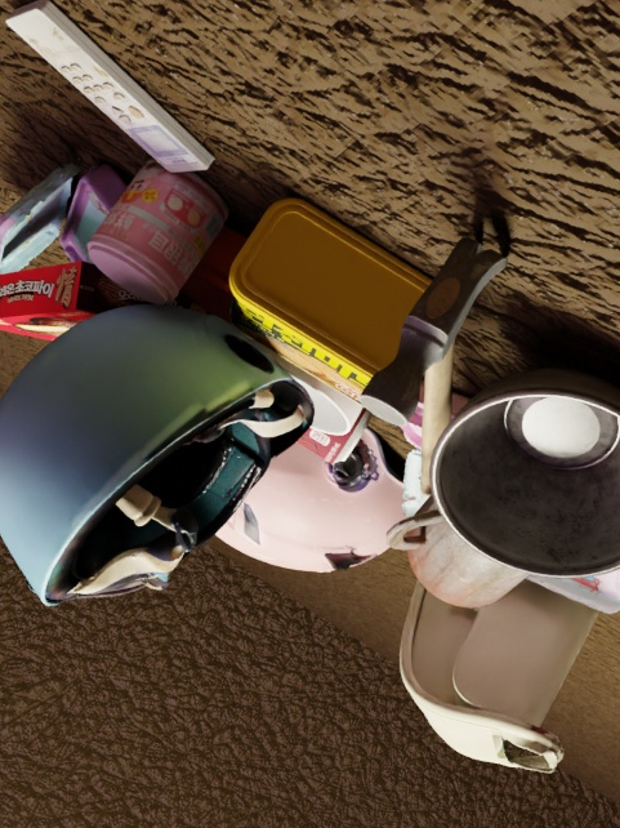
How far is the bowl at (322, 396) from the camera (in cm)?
93.2
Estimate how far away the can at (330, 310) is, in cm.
75.2
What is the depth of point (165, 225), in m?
0.753
